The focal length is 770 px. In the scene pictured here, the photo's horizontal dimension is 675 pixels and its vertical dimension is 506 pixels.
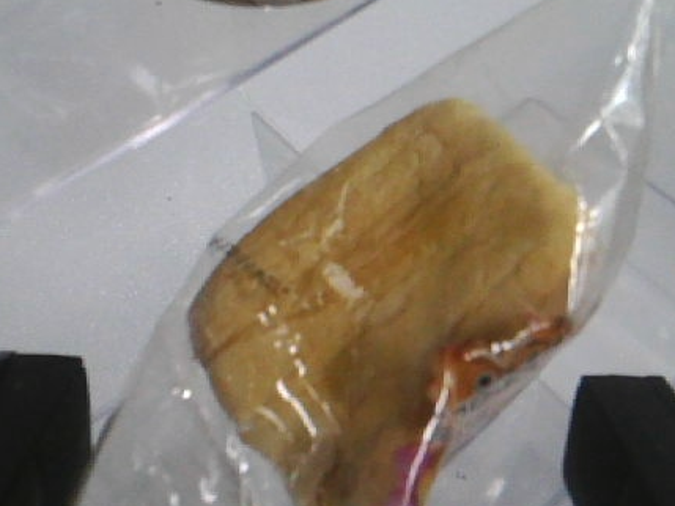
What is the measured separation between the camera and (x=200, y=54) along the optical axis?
1.334 ft

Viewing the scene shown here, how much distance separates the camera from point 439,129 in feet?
0.485

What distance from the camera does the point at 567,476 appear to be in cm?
11.3

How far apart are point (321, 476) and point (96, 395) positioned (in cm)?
20.2

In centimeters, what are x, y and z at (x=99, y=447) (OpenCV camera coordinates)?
(-5.8, 4.7, 19.0)

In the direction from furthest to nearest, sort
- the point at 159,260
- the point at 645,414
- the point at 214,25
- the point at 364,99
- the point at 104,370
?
the point at 214,25 > the point at 364,99 > the point at 159,260 > the point at 104,370 > the point at 645,414

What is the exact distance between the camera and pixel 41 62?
0.409 metres

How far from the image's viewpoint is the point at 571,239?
0.121 meters

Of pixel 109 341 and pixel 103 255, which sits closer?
pixel 109 341

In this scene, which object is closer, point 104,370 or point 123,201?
point 104,370

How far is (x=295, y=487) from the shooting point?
0.416ft

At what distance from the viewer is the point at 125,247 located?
13.45 inches

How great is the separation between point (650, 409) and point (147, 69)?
352mm

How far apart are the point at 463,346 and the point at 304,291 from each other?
0.033 metres

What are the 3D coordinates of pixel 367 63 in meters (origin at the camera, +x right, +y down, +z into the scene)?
(0.016, -0.099, 0.402)

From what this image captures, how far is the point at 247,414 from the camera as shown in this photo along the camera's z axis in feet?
0.418

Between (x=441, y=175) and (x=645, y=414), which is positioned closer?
(x=645, y=414)

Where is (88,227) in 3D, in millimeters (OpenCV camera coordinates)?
(-112, -12, 349)

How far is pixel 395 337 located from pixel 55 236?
0.857 ft

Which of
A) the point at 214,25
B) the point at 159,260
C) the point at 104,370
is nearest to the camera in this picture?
the point at 104,370

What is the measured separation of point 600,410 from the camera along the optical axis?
101 millimetres

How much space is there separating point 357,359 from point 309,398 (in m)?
0.010

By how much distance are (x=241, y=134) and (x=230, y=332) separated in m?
0.255
